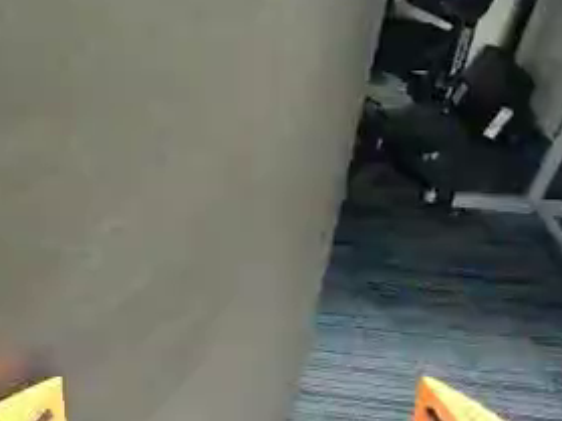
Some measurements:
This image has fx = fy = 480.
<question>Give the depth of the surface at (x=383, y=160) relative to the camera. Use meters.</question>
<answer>Roughly 2.259 m.</answer>
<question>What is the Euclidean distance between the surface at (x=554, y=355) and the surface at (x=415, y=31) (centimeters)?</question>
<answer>116.8 cm or so.</answer>
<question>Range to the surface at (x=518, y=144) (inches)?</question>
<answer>Somewhere near 100.3 in.</answer>
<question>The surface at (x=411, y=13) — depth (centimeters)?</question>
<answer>About 196.7 cm from the camera.</answer>
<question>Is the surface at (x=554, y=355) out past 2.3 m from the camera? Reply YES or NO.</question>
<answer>NO.</answer>
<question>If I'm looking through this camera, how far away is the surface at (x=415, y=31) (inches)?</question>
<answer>The depth is 73.3 in.</answer>
